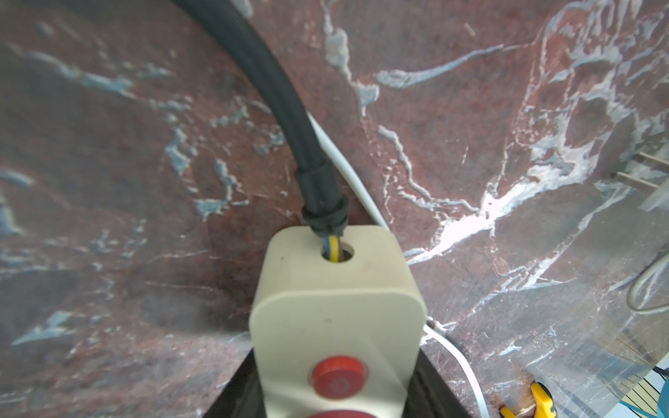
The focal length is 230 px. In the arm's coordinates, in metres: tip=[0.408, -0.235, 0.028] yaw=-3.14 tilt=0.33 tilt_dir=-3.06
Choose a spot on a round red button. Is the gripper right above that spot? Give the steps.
Round red button: pixel (338, 376)
Spot straight below the gripper: (334, 340)
Offset right in the image ≈ -0.006 m
Offset up in the image ≈ 0.018 m (measured parallel to the ground, though from here the point appears below the landing spot)
Image right, in the arm's axes = (cos(yaw), sin(yaw)) = (cos(-3.14), sin(-3.14)) = (-1.000, -0.002)
Image up, in the arm's axes = (-sin(yaw), cos(yaw)) = (0.002, -1.000)
Move = offset right × image right + offset up × image up = -0.006 × (-1.000, -0.002) + 0.018 × (0.002, -1.000) = (0.006, -0.018) m
New position = tip + move = (0.408, -0.235) + (0.006, -0.018) = (0.414, -0.253) m
Distance to move = √(0.006² + (-0.018)²) = 0.019 m
Lined up (within 0.02 m)? 0.019 < 0.02, so yes
